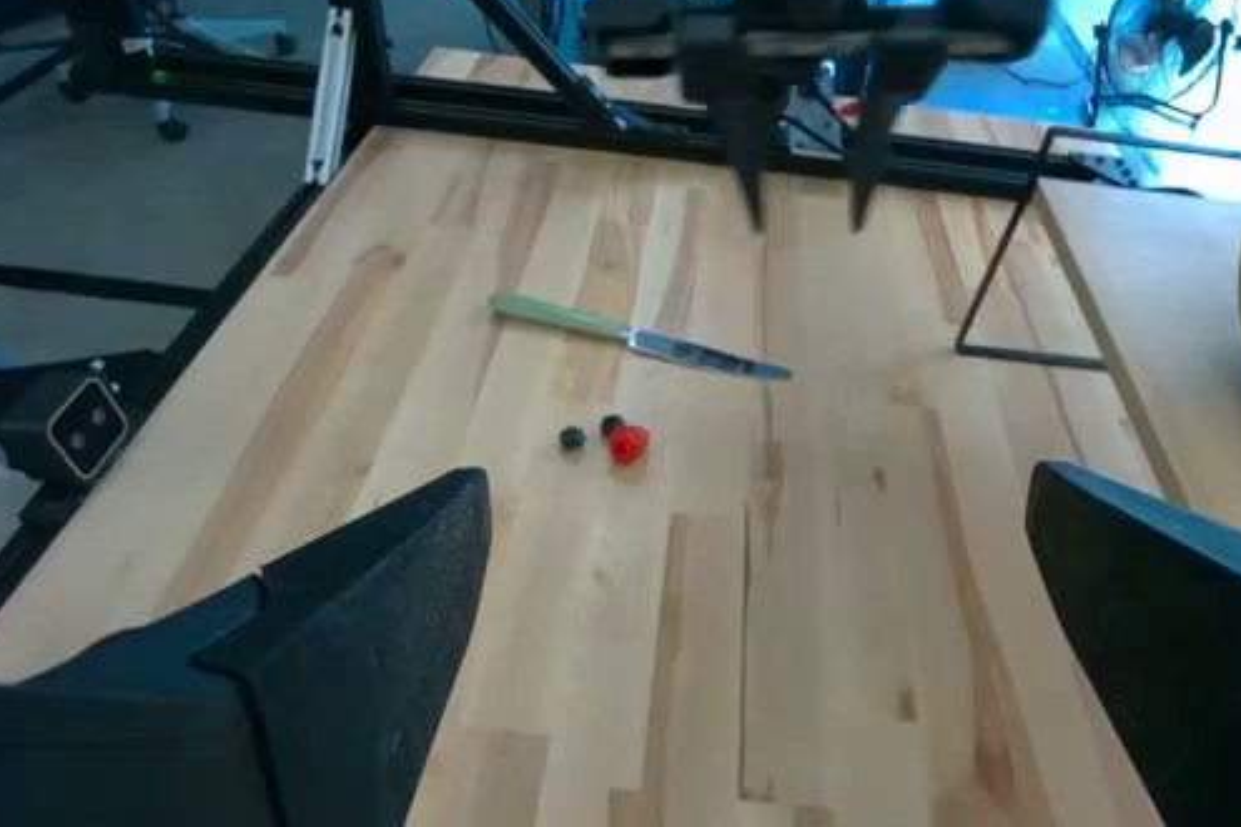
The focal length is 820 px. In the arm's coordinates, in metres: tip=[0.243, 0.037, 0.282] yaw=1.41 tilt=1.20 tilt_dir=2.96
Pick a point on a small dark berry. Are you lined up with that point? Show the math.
Small dark berry: pixel (572, 437)
Spot straight below the gripper: below the picture
Gap right in the picture ≈ -0.077 m
Gap up in the picture ≈ 0.278 m
Picture right, in the arm's axes = (cos(yaw), sin(yaw)) = (cos(1.41), sin(1.41)) = (0.160, 0.987)
Picture up, in the arm's axes = (-sin(yaw), cos(yaw)) = (-0.987, 0.160)
Move = gap right × picture right + gap up × picture up = -0.077 × (0.160, 0.987) + 0.278 × (-0.987, 0.160) = (-0.287, -0.032) m
New position = tip + move = (0.243, 0.037) + (-0.287, -0.032) = (-0.044, 0.005) m
Length of the move = √((-0.287)² + (-0.032)²) = 0.289 m
Lined up (within 0.02 m)? 0.289 ≥ 0.02, so no
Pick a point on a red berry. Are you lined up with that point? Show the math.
Red berry: pixel (633, 447)
Spot straight below the gripper: below the picture
Gap right in the picture ≈ -0.040 m
Gap up in the picture ≈ 0.269 m
Picture right, in the arm's axes = (cos(yaw), sin(yaw)) = (cos(1.41), sin(1.41)) = (0.160, 0.987)
Picture up, in the arm's axes = (-sin(yaw), cos(yaw)) = (-0.987, 0.160)
Move = gap right × picture right + gap up × picture up = -0.040 × (0.160, 0.987) + 0.269 × (-0.987, 0.160) = (-0.272, 0.004) m
New position = tip + move = (0.243, 0.037) + (-0.272, 0.004) = (-0.029, 0.041) m
Length of the move = √((-0.272)² + 0.004²) = 0.272 m
Lined up (within 0.02 m)? 0.272 ≥ 0.02, so no
